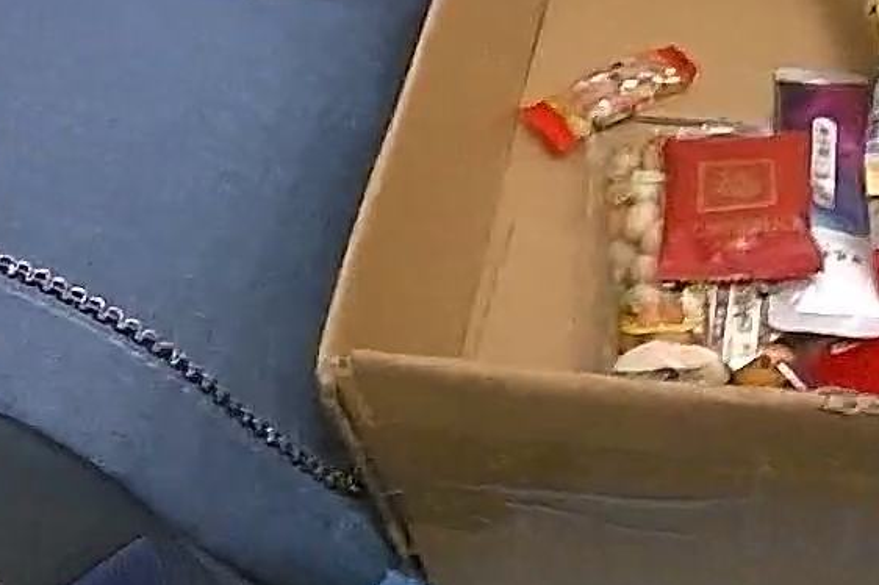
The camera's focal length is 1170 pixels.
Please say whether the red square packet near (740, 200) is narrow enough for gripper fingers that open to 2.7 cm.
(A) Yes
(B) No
B

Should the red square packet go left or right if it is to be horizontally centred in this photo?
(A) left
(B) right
A

